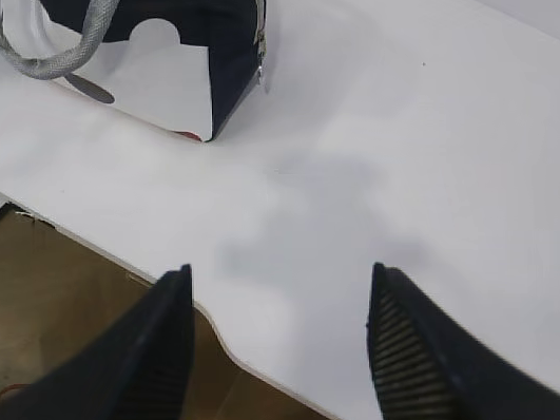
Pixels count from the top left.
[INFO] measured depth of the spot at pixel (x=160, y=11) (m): 0.385
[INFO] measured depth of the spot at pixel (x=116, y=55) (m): 0.424
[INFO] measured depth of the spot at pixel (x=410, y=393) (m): 0.092
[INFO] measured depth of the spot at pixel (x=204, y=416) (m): 1.197
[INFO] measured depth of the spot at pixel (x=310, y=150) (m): 0.539
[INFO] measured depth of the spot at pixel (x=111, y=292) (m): 1.281
